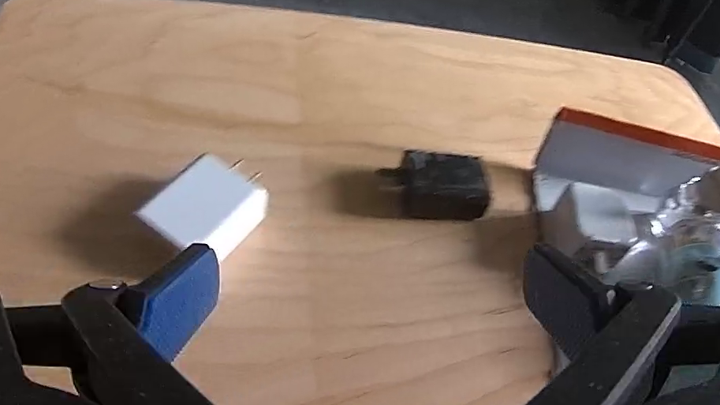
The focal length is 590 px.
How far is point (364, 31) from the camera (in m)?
0.430
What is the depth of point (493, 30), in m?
1.220
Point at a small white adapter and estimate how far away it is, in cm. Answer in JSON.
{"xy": [211, 204], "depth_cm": 26.0}
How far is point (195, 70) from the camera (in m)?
0.362
